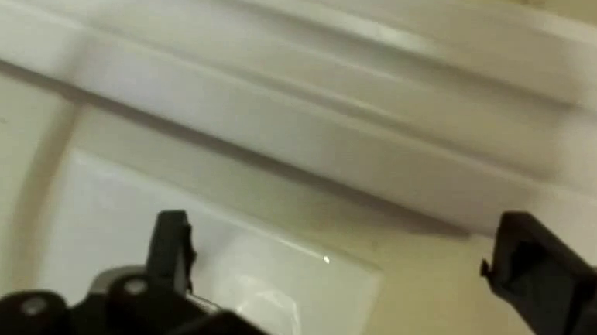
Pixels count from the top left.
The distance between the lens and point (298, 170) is 20.0 cm.
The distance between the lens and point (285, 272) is 20.1 cm.
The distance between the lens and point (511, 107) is 18.1 cm.
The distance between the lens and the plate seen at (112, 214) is 20.8 cm.
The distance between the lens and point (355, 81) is 18.5 cm.
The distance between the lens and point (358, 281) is 19.9 cm.
